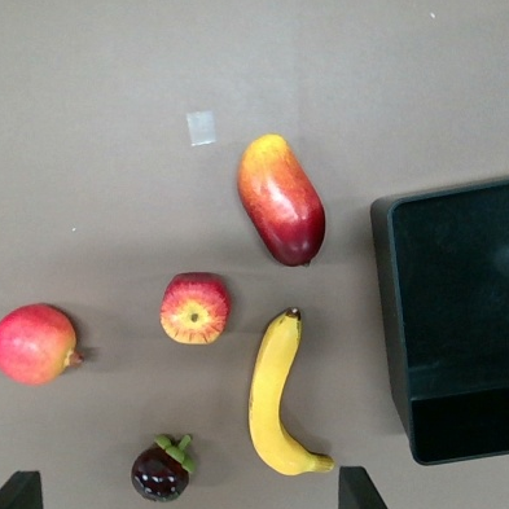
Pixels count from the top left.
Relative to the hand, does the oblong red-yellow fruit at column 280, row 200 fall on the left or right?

right

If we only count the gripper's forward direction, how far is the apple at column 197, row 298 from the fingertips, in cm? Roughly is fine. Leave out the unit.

30

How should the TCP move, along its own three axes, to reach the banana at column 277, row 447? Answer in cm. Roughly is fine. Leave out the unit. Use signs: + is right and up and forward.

(6, -13, 35)

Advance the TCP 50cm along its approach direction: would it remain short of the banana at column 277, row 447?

No.

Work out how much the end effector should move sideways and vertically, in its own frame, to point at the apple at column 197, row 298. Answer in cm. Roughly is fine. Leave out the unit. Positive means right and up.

(-2, 3)

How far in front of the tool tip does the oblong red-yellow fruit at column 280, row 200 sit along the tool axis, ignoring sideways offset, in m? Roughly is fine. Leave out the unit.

0.29

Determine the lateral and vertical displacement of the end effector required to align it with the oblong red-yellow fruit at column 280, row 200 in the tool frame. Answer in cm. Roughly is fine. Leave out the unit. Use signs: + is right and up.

(6, 12)

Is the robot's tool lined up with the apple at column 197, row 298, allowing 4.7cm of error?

Yes.

